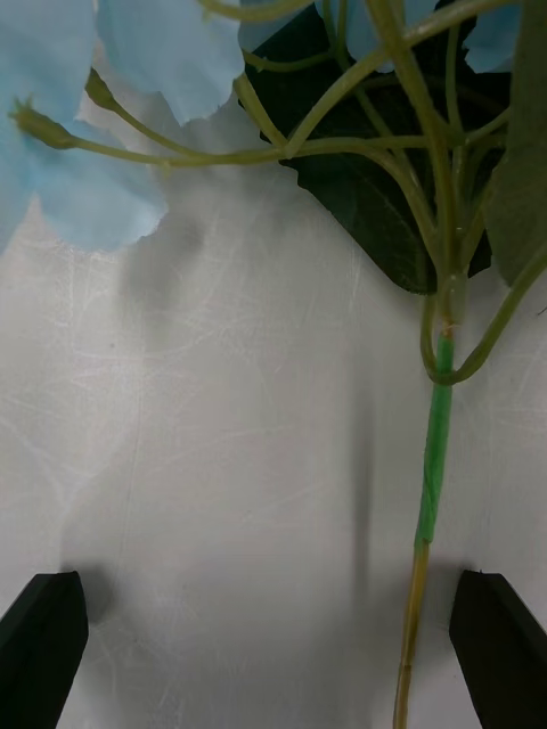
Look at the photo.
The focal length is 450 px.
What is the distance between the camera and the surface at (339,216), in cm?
Roughly 8.7 centimetres.
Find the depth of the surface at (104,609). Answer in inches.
I'd estimate 4.2 inches.
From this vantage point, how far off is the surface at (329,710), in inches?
Close to 4.2 inches.
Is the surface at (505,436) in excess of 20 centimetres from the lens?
no
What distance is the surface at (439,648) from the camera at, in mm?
The depth is 106 millimetres.
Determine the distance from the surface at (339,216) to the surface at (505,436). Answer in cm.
Roughly 6.2 centimetres in a straight line.
